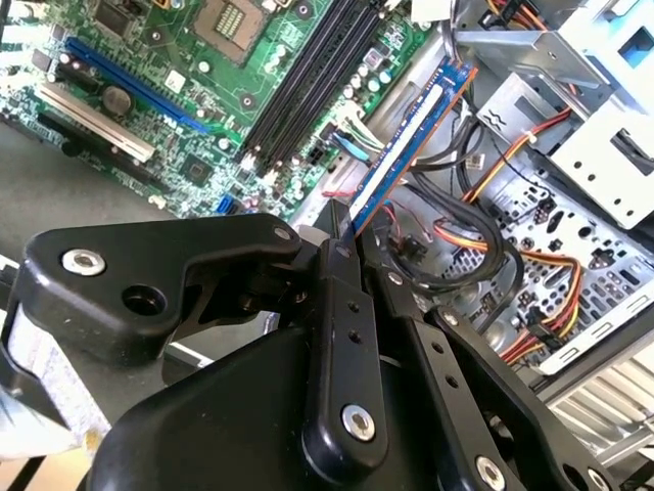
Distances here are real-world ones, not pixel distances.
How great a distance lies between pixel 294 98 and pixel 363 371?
0.265 meters

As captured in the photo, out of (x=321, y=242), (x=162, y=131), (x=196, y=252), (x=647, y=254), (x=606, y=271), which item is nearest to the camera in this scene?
(x=196, y=252)

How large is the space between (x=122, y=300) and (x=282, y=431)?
0.034 metres

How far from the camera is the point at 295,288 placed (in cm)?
11.5

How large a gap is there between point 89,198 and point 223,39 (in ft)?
0.510

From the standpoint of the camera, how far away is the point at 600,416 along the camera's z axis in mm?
498

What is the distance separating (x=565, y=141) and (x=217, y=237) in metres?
0.164

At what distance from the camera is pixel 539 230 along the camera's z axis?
1.014ft

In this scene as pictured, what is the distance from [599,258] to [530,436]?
0.215 m

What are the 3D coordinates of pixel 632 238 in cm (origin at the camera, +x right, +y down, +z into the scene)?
(17.6, -0.3, 23.0)

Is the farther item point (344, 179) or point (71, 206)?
point (344, 179)

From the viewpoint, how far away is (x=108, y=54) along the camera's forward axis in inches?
11.51

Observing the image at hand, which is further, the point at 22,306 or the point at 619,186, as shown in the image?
the point at 619,186

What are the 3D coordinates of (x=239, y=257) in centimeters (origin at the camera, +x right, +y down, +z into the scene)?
(-2.1, 0.3, 9.7)

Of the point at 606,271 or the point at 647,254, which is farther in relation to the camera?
the point at 606,271

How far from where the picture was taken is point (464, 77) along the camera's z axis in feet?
0.409

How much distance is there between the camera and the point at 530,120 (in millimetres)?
274

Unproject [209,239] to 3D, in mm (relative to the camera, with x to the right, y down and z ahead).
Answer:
(-27, -1, 94)

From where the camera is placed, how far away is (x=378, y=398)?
0.071 m

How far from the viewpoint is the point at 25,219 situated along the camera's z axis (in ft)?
0.807

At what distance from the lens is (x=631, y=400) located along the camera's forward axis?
0.486 metres

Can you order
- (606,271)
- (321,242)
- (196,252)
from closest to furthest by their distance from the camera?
(196,252) → (321,242) → (606,271)

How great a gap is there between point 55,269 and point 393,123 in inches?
11.72
